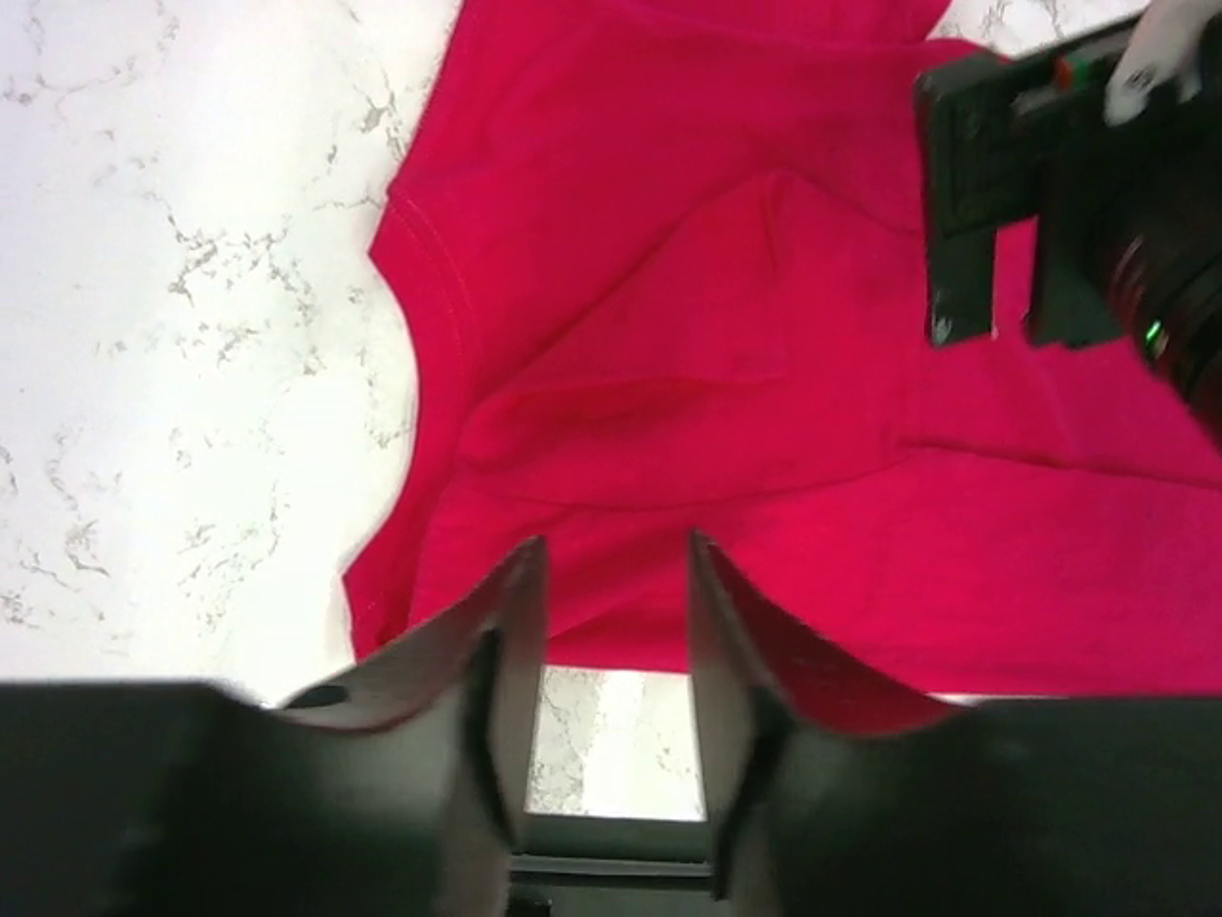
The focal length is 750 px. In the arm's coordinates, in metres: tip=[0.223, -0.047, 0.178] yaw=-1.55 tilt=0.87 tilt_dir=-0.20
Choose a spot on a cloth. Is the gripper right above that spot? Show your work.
Cloth: pixel (652, 256)
Where the gripper would land: (519, 493)
Gap right in the image ≈ 0.058 m
Gap up in the image ≈ 0.100 m
Image right, in the arm's axes = (cos(yaw), sin(yaw)) = (cos(-1.55), sin(-1.55)) = (0.021, -1.000)
Image up, in the arm's axes = (-sin(yaw), cos(yaw)) = (1.000, 0.021)
Move = gap right × image right + gap up × image up = 0.058 × (0.021, -1.000) + 0.100 × (1.000, 0.021) = (0.101, -0.056) m
Goal = tip + move = (0.223, -0.047) + (0.101, -0.056) = (0.324, -0.103) m
Distance to move = √(0.101² + (-0.056)²) = 0.115 m
Lined up (within 0.02 m)? 0.115 ≥ 0.02, so no
